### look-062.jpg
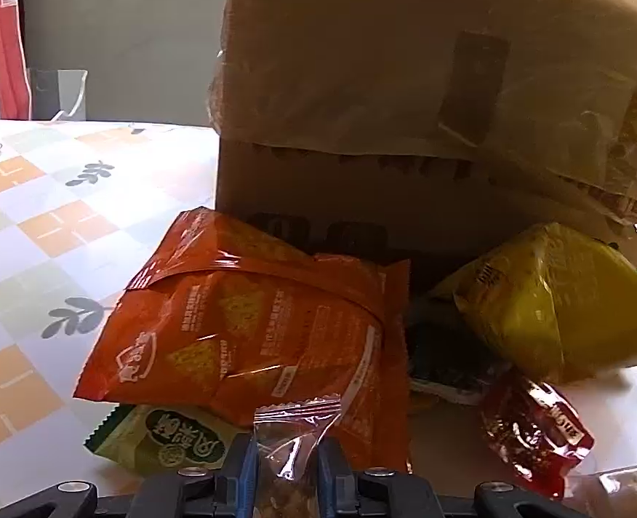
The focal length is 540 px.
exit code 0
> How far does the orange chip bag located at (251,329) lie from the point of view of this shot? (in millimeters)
around 221 millimeters
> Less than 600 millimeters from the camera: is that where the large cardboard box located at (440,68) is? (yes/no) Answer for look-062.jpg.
yes
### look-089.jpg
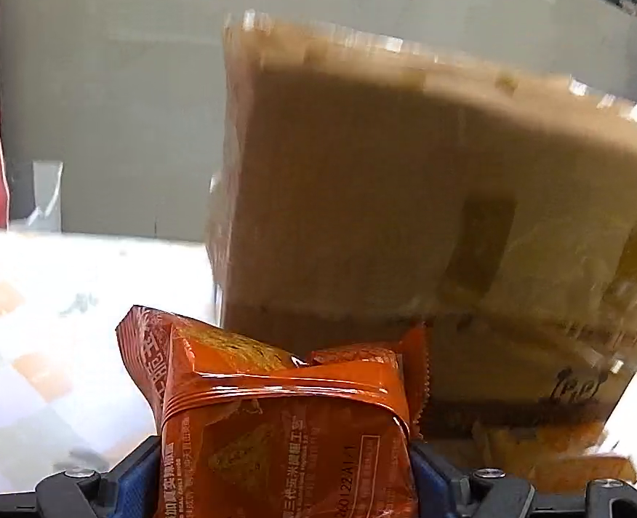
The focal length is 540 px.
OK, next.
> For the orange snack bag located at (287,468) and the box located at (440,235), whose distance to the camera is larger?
the box
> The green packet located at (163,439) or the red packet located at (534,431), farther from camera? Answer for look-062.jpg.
the red packet
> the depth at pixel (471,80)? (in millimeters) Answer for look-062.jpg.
around 254 millimeters
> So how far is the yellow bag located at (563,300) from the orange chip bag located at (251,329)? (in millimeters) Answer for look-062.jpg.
around 137 millimeters
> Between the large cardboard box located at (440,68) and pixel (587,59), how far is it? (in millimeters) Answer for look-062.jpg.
around 82 millimeters
